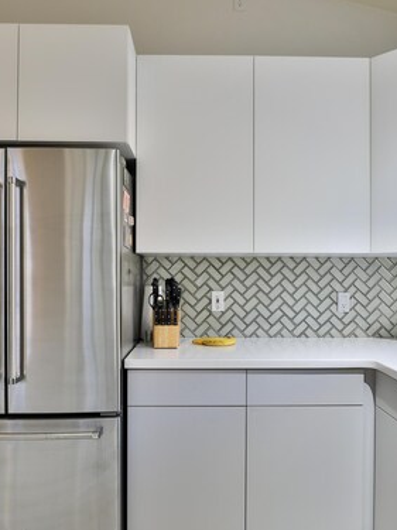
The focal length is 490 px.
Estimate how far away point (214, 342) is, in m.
2.455
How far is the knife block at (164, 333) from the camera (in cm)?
232.0
